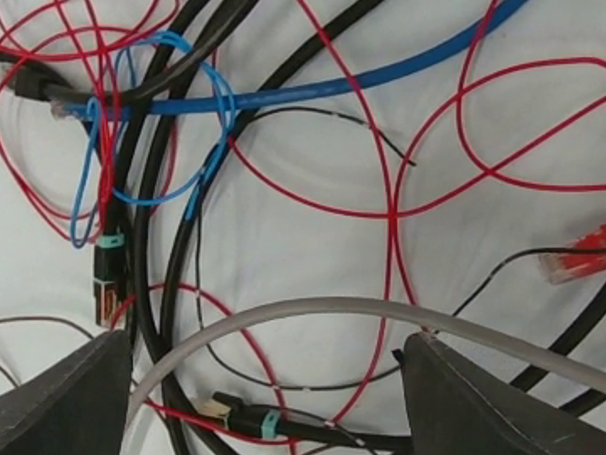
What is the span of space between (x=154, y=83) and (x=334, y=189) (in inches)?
3.19

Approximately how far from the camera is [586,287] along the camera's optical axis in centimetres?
23.5

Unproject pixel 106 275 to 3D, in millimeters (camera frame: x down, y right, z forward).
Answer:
(21, -87, 286)

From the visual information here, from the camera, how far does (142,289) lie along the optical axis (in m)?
0.284

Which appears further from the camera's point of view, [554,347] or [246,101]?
[246,101]

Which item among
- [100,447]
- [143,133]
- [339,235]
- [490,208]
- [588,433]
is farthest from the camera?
[143,133]

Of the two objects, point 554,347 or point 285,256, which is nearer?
point 554,347

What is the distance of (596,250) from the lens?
0.715 feet

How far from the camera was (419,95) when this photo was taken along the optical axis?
0.253 metres

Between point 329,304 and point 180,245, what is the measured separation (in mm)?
81

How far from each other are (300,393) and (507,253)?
10.1 centimetres

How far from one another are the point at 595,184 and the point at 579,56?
47 millimetres

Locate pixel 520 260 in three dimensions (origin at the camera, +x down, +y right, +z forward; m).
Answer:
(0.012, 0.079, 0.242)

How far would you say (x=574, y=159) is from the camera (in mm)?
235

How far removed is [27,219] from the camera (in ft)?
1.053

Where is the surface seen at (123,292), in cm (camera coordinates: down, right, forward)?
(2.9, -8.0, 28.9)

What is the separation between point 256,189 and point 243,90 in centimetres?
4.2

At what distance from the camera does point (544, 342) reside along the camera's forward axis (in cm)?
24.0

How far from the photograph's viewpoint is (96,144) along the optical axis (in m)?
0.286

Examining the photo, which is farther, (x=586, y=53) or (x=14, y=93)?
(x=14, y=93)

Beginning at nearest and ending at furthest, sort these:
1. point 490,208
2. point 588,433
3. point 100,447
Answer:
1. point 588,433
2. point 100,447
3. point 490,208

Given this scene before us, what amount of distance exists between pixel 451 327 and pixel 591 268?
5.0 cm

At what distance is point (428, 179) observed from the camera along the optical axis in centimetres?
25.2
